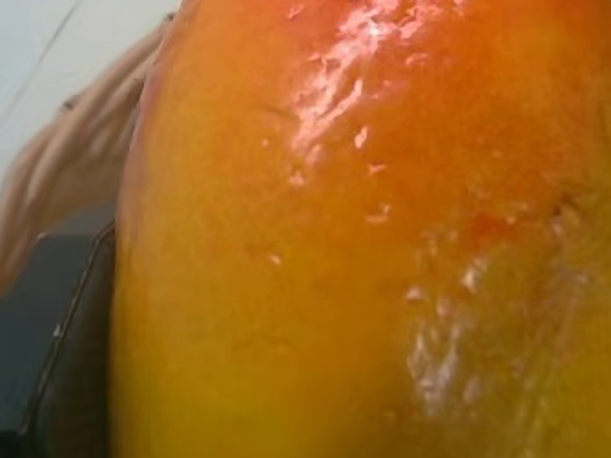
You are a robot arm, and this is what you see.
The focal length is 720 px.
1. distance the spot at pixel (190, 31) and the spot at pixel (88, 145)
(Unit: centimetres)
Approximately 11.7cm.
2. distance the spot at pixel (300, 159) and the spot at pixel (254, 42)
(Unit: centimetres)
Approximately 1.4cm.
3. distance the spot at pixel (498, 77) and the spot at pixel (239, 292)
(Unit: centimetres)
Approximately 3.0cm.
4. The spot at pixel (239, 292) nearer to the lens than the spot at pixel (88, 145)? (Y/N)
Y.
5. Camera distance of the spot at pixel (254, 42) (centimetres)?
Approximately 6.7cm.
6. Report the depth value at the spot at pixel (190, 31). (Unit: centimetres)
Approximately 7.4cm.
